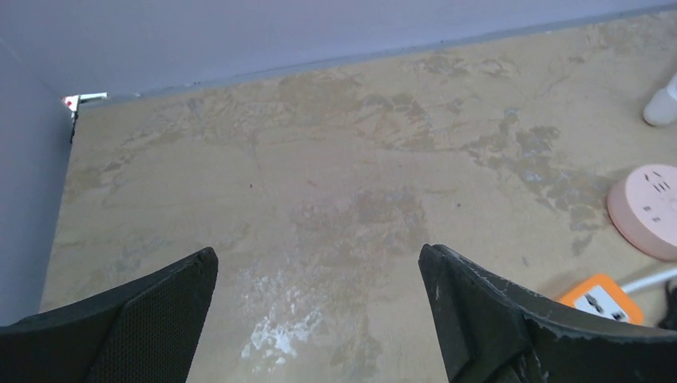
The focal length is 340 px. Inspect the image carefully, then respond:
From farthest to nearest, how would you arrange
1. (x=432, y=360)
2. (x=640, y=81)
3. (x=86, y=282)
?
1. (x=640, y=81)
2. (x=86, y=282)
3. (x=432, y=360)

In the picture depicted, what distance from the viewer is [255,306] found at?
32.6 centimetres

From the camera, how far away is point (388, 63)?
497 millimetres

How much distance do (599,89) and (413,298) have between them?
15.86 inches

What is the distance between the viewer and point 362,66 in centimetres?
49.5

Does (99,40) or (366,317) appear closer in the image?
(366,317)

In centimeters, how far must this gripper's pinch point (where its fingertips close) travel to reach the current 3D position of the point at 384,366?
20.3

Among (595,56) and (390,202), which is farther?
(595,56)

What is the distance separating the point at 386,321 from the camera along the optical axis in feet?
1.047

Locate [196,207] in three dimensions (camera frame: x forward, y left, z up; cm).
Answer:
(37.9, 16.3, -1.5)

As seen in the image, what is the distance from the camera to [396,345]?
30.8cm

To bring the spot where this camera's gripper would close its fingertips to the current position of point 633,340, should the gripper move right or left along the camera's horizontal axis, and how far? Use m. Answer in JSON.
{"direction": "right", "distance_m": 0.048}

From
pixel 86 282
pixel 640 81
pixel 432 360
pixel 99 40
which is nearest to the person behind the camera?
pixel 432 360

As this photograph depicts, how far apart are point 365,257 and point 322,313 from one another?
0.070 metres

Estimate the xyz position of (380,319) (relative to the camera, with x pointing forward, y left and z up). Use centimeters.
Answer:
(32.0, -3.4, -11.7)

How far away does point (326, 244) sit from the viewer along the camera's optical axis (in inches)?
14.06

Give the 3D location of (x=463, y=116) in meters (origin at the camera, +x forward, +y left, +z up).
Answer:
(0.445, -0.155, 0.101)

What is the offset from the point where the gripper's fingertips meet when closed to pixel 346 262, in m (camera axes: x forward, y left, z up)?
(0.200, -0.010, -0.044)

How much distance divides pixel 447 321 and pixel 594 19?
2.172 feet

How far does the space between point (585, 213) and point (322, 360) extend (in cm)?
32.0

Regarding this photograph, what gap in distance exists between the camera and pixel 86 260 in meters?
0.349

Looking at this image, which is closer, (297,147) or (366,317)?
(366,317)

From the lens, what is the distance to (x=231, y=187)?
39.2cm

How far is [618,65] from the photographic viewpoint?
0.495 metres

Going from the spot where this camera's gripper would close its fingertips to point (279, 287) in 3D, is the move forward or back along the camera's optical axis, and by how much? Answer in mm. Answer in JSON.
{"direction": "forward", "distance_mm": 187}

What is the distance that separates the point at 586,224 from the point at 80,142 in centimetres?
60.5

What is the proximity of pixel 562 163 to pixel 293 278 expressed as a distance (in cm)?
34.0
